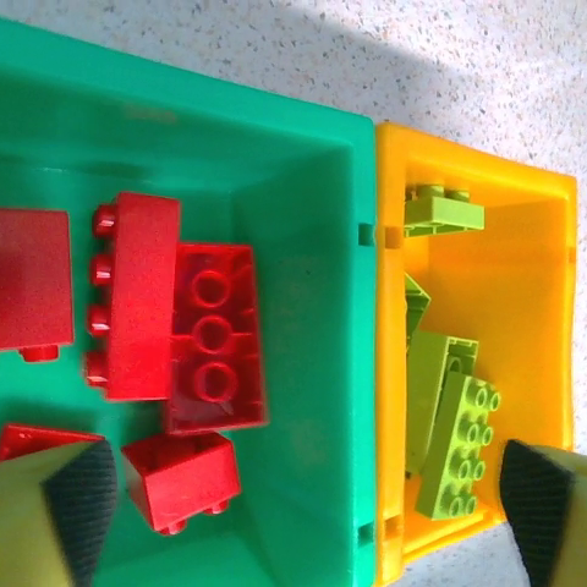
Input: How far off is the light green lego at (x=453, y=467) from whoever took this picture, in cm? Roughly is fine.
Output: 21 cm
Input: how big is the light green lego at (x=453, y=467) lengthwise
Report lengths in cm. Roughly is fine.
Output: 6 cm
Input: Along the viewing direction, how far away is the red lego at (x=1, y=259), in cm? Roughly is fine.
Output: 13 cm
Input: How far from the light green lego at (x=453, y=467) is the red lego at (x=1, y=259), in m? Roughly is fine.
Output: 0.19 m
